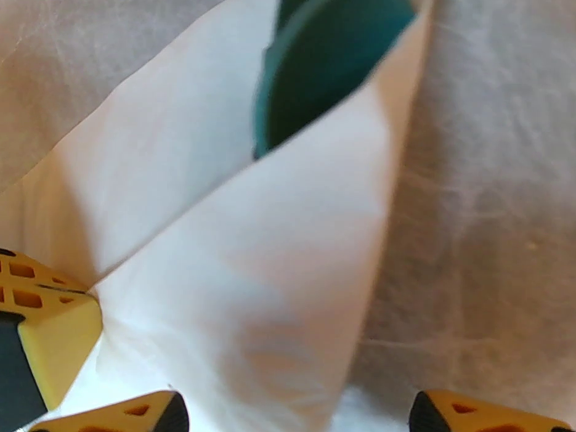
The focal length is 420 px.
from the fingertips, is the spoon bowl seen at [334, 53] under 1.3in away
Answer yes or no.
No
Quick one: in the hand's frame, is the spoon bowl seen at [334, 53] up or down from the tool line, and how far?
Up 2.8in
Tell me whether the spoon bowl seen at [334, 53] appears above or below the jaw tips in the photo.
Above
